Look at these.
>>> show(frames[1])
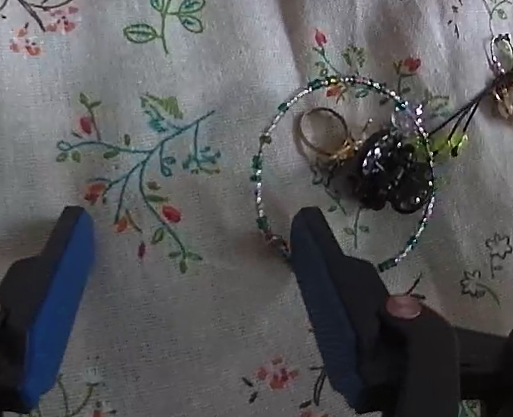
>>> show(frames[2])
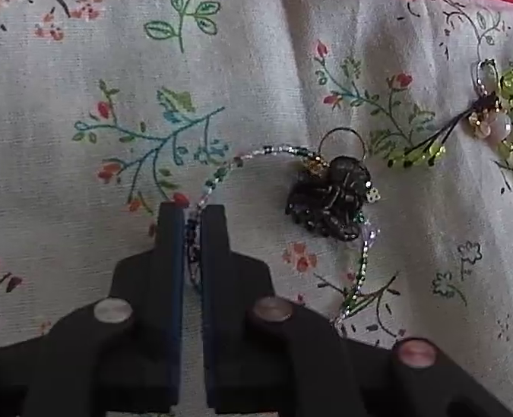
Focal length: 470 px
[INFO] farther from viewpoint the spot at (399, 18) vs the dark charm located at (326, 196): spot at (399, 18)
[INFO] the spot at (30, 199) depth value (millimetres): 120
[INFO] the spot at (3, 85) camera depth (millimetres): 119
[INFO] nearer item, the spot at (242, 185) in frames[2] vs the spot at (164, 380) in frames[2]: spot at (164, 380) in frames[2]
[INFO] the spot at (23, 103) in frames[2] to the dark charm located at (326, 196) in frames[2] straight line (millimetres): 94
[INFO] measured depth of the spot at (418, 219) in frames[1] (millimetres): 140
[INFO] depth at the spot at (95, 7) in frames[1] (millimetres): 126
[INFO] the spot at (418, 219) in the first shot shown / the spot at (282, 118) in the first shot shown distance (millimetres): 53
